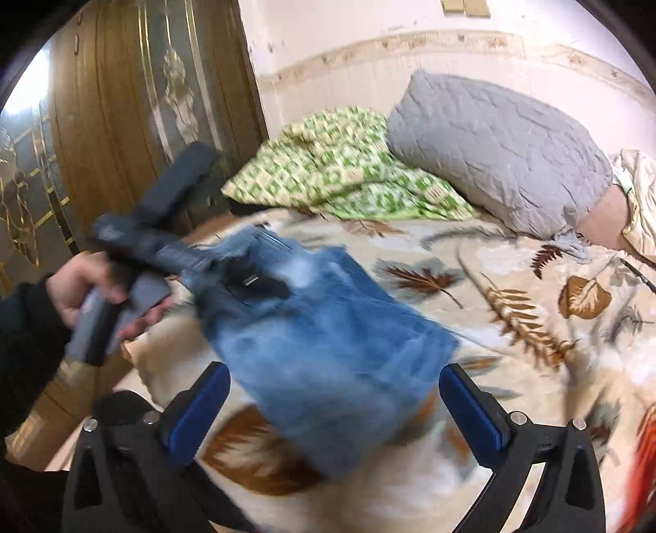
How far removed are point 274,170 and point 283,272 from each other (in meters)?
0.437

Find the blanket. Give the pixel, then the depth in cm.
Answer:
(513,287), 31.1 cm

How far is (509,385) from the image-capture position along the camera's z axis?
0.663 ft

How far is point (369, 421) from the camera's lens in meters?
0.196

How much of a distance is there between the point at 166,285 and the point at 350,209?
466 mm

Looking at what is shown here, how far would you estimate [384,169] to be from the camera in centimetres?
54.9

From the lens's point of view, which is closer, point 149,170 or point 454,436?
point 454,436

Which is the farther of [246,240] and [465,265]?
[246,240]

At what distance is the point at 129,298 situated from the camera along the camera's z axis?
0.152 metres

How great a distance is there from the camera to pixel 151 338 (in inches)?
13.43

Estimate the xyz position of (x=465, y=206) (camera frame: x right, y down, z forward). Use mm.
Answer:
(298, -187, 489)

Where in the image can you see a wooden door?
(123, 123)

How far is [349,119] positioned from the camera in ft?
2.200

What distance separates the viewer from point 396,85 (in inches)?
27.56

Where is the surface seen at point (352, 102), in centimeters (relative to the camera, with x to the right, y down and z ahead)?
(8.4, -78.8, 84.8)

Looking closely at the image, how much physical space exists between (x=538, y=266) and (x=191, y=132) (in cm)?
128.5

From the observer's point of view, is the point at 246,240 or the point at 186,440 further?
the point at 246,240

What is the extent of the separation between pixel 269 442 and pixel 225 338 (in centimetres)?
12.4

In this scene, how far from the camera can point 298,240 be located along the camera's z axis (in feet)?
1.675
